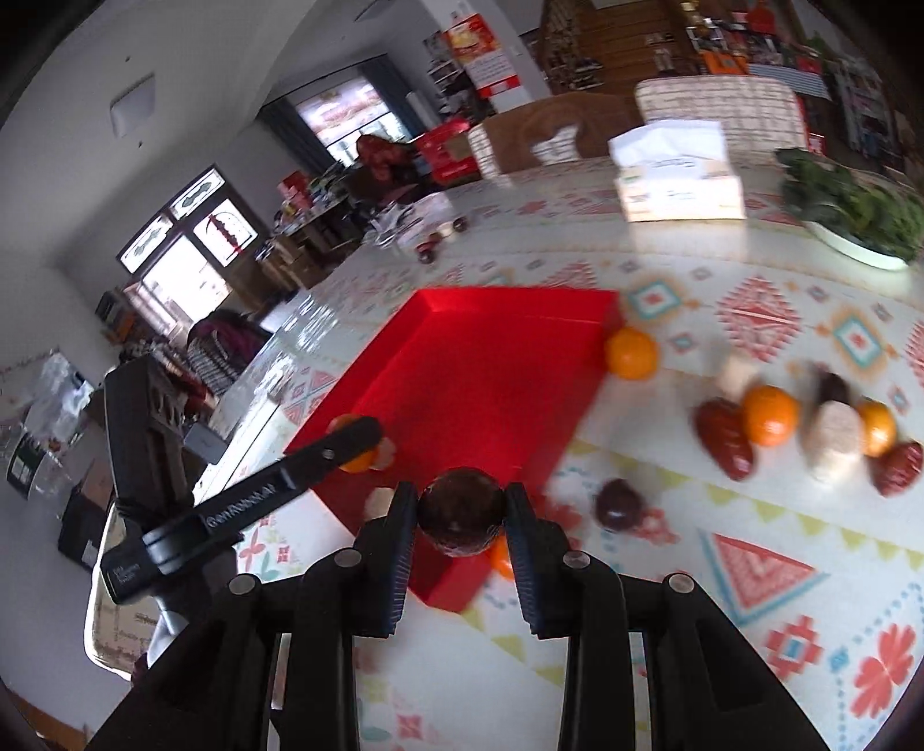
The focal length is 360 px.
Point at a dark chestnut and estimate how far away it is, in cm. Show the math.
Pixel: (463, 506)
Edge pixels: (432, 542), (494, 480)
Size in the image = sqrt((494 - 432)^2 + (542 - 480)^2) = 88 px
True size: about 2.8 cm
Depth = focal length * true size / size in the image = 360 * 2.8 / 88 = 11.5 cm
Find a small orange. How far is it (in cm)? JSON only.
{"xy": [630, 348], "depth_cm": 20.2}
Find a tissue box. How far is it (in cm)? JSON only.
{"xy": [671, 189], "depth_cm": 26.8}
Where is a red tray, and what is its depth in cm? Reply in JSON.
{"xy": [485, 379], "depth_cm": 28.9}
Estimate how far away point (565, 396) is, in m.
0.20
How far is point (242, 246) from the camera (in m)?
4.07
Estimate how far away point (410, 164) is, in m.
3.14
